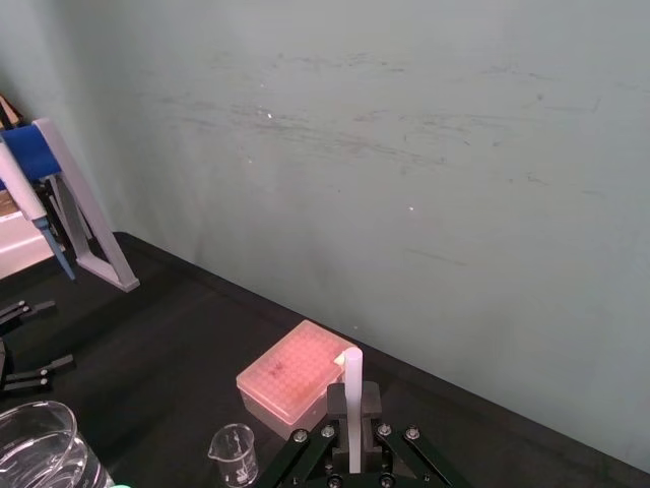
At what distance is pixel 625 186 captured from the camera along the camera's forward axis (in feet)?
1.668

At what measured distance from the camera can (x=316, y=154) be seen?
789 millimetres

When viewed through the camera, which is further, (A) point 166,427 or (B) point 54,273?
(B) point 54,273

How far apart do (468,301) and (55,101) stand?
150.7 cm

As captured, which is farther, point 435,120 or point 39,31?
point 39,31

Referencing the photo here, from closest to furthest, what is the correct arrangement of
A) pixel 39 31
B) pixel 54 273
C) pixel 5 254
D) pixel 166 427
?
1. pixel 166 427
2. pixel 54 273
3. pixel 39 31
4. pixel 5 254

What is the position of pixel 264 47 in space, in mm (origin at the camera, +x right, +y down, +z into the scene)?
(-120, -378, 739)

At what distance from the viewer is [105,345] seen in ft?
1.844

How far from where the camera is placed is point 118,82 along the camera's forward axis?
1.092 meters

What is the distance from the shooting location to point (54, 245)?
56.1 centimetres

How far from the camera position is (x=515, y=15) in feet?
1.610

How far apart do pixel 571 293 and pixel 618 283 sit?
0.212ft

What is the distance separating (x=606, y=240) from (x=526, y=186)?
0.425ft

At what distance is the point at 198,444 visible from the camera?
1.393ft

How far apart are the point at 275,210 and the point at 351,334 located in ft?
1.190

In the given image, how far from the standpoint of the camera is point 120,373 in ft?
1.694

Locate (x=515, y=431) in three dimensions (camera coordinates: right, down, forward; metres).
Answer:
(0.193, 0.188, 0.412)
